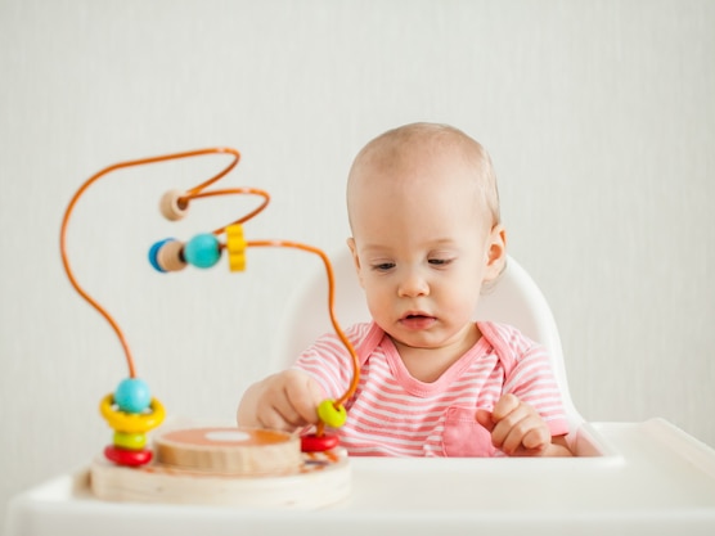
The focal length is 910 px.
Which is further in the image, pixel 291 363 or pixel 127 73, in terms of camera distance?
pixel 127 73

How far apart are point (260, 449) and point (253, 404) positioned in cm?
24

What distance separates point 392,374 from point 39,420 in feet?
5.14

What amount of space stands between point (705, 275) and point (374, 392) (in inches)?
55.1

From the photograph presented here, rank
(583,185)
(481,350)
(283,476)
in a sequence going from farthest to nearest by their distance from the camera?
(583,185)
(481,350)
(283,476)

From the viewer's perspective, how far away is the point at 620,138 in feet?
6.90

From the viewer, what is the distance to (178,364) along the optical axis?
7.32 feet

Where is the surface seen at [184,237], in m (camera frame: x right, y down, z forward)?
(-0.42, -0.07, 2.20)

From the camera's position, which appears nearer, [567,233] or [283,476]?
[283,476]

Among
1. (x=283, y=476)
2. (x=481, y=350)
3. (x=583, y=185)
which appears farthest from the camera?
(x=583, y=185)

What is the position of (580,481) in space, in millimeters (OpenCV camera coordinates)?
(163, 156, 662)

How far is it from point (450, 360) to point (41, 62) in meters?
1.66

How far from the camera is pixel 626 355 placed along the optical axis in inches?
84.3

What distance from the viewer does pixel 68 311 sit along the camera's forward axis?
2272mm

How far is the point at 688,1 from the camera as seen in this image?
210 cm

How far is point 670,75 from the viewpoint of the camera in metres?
2.10

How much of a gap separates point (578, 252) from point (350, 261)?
1.09m

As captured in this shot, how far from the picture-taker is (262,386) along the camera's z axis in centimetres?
81

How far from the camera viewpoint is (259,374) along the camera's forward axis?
2229 millimetres

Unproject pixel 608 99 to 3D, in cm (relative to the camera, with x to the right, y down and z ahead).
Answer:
(58, -39, 210)

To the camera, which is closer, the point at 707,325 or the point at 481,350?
the point at 481,350

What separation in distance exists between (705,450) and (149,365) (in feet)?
5.53

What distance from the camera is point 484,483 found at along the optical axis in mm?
645
